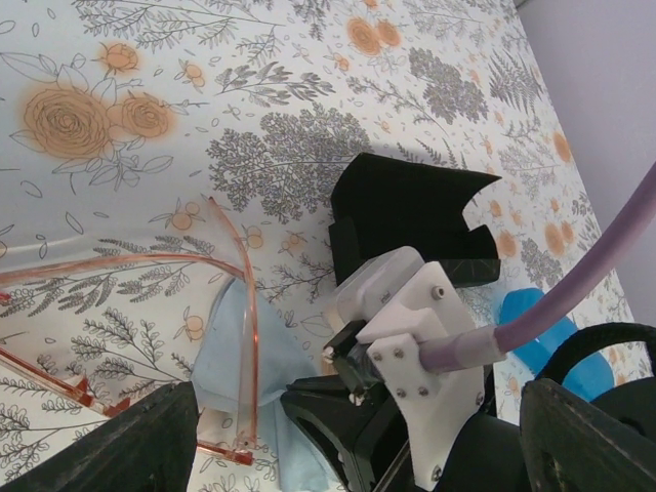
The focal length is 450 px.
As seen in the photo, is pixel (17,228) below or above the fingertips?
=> above
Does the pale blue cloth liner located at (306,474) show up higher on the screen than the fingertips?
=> no
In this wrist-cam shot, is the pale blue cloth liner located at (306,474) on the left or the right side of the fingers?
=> left
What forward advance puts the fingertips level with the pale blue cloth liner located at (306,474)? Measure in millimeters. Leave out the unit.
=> 109
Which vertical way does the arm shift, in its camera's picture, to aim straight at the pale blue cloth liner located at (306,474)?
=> down
